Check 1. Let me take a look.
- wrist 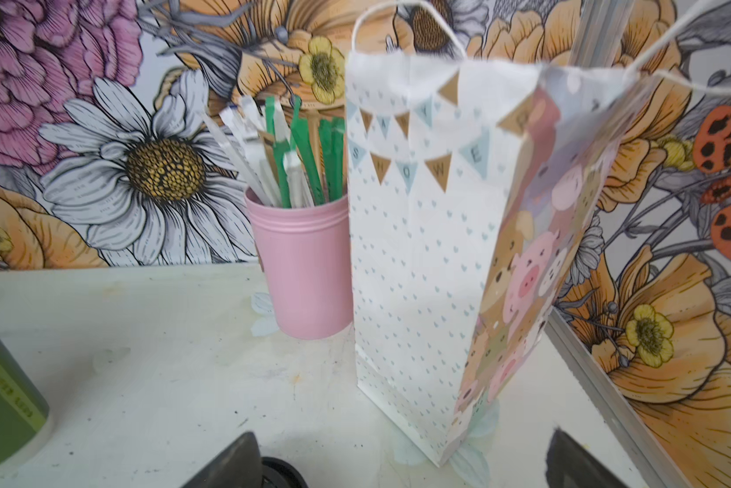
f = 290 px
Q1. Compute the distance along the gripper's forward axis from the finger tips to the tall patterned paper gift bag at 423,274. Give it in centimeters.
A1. Around 9.7 cm

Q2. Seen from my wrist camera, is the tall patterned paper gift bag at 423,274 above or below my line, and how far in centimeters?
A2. 1.0 cm up

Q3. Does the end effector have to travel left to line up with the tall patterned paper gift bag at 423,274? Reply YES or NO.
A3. NO

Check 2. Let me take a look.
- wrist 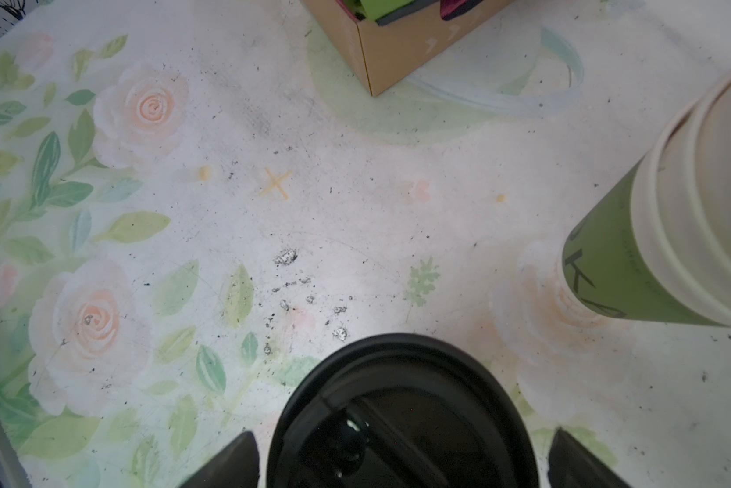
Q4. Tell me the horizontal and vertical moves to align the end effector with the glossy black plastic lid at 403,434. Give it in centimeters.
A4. 0.1 cm to the right, then 1.2 cm up

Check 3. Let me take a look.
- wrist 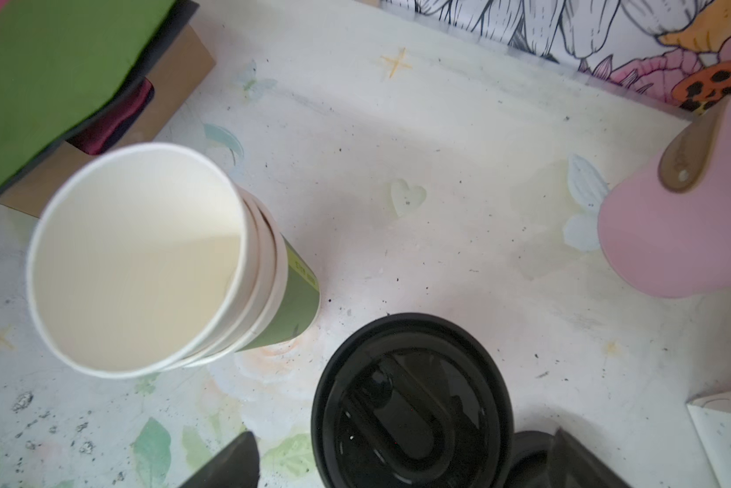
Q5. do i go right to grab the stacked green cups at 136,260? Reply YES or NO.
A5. NO

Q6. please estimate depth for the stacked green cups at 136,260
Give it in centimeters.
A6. Around 14.6 cm

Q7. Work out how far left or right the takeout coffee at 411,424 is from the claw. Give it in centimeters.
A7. 0.5 cm to the right

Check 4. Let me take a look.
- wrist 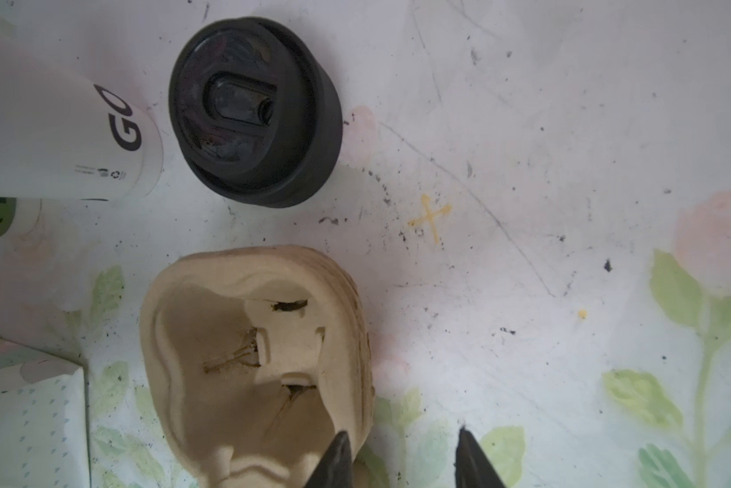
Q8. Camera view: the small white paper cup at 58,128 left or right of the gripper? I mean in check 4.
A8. Left

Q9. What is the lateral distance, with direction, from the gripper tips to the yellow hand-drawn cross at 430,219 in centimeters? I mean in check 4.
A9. 1.8 cm to the right

